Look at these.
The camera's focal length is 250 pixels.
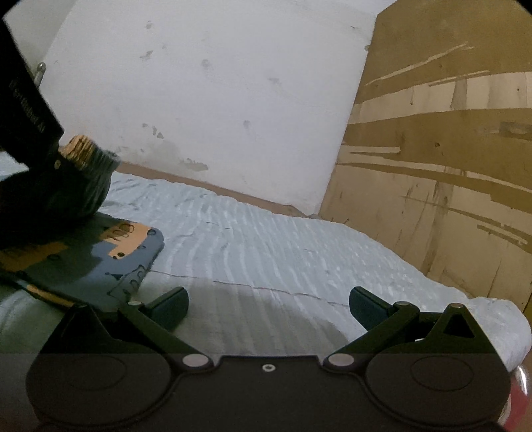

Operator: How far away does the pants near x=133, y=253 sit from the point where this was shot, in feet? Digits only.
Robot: 0.6
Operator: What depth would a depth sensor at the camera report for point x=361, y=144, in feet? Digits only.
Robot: 4.1
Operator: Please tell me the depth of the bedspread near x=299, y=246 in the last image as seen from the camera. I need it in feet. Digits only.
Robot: 1.4
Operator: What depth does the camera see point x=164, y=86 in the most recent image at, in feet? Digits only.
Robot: 4.1
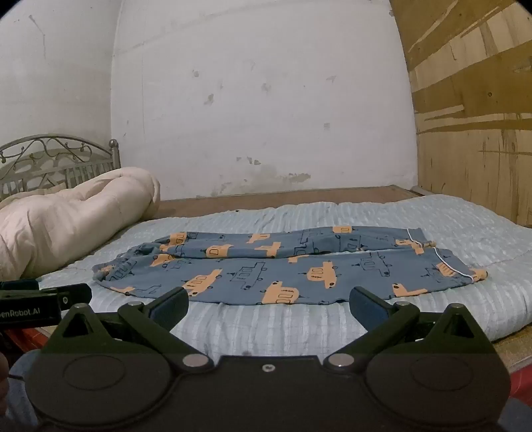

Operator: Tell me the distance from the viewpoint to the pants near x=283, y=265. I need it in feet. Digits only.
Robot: 1.3
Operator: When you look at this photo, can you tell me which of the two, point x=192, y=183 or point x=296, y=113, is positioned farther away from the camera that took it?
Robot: point x=192, y=183
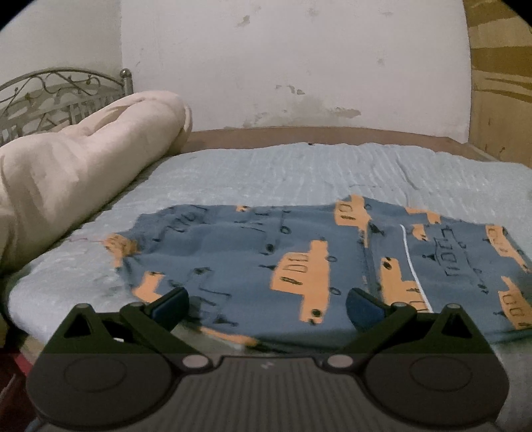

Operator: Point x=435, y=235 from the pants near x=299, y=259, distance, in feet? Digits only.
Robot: 0.5
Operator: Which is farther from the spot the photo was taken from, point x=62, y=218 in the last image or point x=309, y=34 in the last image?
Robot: point x=309, y=34 in the last image
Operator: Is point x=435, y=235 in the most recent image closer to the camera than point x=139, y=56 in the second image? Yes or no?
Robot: Yes.
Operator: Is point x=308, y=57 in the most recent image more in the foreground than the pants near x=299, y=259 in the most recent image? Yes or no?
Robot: No.
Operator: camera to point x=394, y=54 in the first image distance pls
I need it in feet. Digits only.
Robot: 3.4
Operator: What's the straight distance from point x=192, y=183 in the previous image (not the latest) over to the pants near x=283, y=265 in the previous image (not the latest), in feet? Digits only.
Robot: 5.1
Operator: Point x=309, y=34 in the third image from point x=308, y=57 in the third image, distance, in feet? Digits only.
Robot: 0.5
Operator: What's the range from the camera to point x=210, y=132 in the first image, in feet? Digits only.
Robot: 4.5
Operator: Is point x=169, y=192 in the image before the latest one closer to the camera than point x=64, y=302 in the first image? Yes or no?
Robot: No.
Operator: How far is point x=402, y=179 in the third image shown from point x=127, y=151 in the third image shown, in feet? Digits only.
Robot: 1.8
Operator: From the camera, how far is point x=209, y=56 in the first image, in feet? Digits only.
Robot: 4.1
